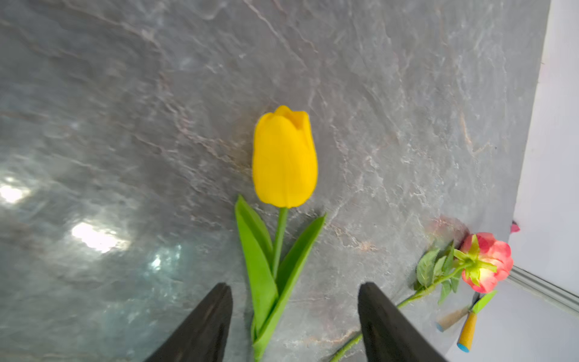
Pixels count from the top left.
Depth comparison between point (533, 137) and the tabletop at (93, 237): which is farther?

Point (533, 137).

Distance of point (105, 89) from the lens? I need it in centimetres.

7.6 cm.

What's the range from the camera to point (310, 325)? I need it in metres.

0.191 m.

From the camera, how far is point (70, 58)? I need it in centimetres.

7.0 cm.

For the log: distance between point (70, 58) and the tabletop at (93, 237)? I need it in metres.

0.066 m.

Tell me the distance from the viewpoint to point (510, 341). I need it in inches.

22.5 in.

